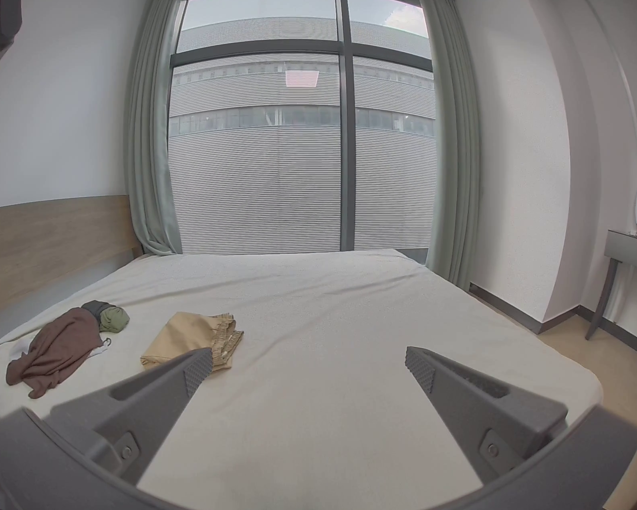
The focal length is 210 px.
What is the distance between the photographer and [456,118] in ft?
4.163

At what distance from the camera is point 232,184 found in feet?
4.589

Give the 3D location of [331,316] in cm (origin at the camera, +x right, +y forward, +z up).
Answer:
(4.7, 69.8, -20.9)

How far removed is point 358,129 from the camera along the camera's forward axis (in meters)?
1.362

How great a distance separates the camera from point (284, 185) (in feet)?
4.841

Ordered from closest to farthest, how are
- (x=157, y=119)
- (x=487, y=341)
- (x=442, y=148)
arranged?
(x=487, y=341)
(x=157, y=119)
(x=442, y=148)

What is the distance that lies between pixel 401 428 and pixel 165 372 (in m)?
0.429

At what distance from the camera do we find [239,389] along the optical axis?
391 millimetres

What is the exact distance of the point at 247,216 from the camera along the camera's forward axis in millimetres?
1481

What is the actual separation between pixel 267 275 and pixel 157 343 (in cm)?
64.0

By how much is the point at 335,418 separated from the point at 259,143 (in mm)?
1583

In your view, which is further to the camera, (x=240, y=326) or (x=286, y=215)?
(x=286, y=215)

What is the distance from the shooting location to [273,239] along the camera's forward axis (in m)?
1.559

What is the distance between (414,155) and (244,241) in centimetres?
148.6

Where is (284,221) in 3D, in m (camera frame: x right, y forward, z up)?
(-0.259, 1.544, 0.253)

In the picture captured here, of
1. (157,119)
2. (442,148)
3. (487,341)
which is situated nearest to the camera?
(487,341)

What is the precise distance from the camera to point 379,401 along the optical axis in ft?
1.216

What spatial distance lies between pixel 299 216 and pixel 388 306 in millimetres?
1023

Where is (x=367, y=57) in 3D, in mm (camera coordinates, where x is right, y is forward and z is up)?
(414, 1225, 1555)

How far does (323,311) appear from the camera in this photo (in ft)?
2.384

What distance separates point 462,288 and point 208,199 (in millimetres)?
2187

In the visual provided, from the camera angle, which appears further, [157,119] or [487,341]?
[157,119]

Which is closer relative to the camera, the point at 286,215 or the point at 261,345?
the point at 261,345
